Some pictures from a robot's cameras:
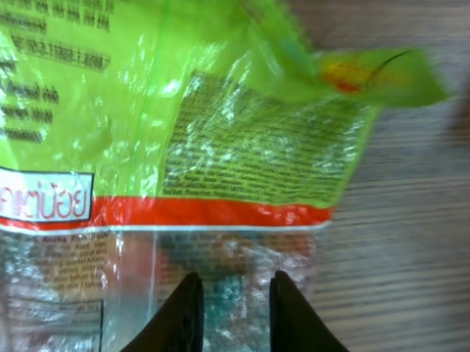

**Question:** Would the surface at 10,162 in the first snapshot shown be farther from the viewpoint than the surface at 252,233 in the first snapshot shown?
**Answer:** No.

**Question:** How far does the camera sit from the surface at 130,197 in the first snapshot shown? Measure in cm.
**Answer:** It's 11.0 cm away.

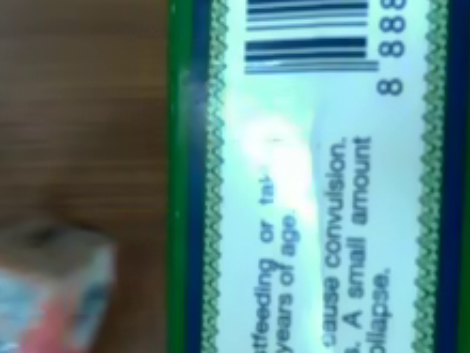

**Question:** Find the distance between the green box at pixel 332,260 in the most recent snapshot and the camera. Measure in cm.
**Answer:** Depth: 5.2 cm.

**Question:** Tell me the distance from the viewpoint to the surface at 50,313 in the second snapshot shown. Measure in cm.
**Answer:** Estimated at 17.1 cm.

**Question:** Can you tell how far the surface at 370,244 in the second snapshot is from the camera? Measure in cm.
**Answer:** Close to 5.1 cm.

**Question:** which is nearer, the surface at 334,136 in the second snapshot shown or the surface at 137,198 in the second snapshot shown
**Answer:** The surface at 334,136 in the second snapshot shown is closer.

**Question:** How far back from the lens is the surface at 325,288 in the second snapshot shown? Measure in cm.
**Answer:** The depth is 5.2 cm.

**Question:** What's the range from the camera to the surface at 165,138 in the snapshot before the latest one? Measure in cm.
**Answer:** Approximately 10.6 cm.

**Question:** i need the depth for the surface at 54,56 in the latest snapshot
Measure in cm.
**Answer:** Depth: 21.6 cm.

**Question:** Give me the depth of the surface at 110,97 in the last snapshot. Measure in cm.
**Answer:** About 21.5 cm from the camera.

